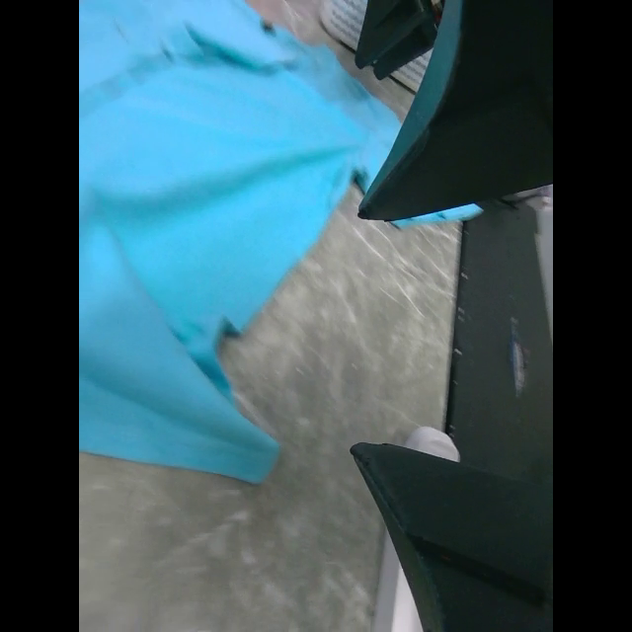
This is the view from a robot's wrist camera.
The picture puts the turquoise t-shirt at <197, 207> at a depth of 293 millimetres.
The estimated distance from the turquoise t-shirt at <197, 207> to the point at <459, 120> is 254 millimetres.
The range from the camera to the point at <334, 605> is 195 millimetres.
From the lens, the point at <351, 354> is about 286 millimetres away.
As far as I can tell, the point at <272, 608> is 183 millimetres from the camera.
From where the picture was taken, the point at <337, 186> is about 388 millimetres away.
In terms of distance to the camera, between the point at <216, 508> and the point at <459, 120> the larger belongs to the point at <216, 508>.
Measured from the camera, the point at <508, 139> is 81 millimetres away.
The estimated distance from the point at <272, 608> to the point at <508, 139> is 213 millimetres.
